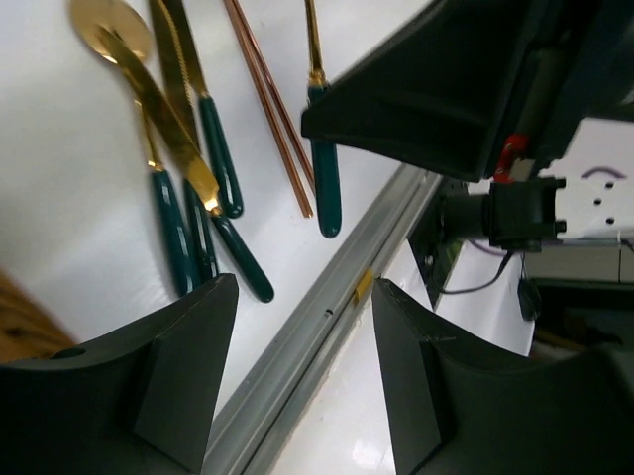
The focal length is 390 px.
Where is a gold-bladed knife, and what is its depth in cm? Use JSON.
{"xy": [183, 150], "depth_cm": 23.3}
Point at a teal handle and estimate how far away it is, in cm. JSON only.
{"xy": [230, 195], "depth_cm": 26.1}
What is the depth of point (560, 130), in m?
0.132
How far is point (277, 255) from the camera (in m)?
0.307
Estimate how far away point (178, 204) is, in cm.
23.3
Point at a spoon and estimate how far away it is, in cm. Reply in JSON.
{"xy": [91, 15], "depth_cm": 20.3}
